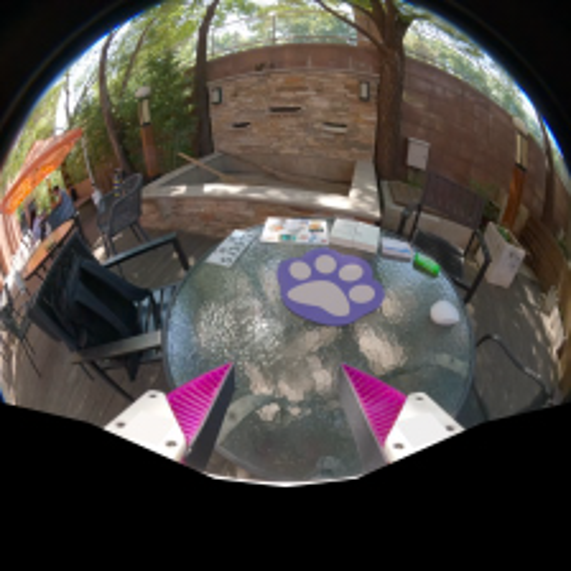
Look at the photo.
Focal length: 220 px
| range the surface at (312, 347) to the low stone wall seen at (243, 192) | 158.9 cm. |
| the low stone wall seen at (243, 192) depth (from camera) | 169.2 cm. |
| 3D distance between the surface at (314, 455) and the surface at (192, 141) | 396.7 cm. |
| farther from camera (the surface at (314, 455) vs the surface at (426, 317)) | The surface at (426, 317). |
